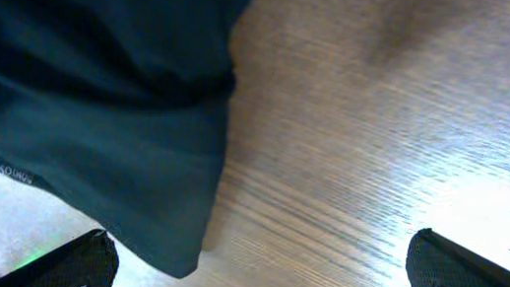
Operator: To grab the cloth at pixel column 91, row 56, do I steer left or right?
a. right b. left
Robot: b.
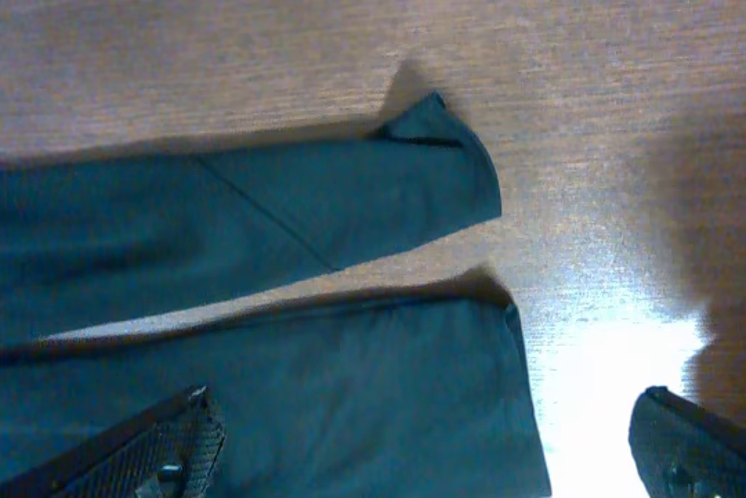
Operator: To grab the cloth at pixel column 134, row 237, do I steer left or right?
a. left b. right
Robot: a.
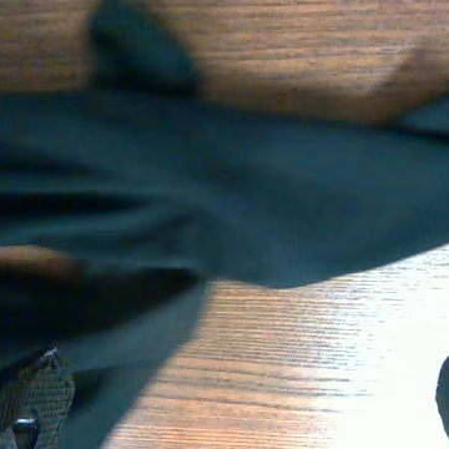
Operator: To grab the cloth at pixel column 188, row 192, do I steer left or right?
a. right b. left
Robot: b.
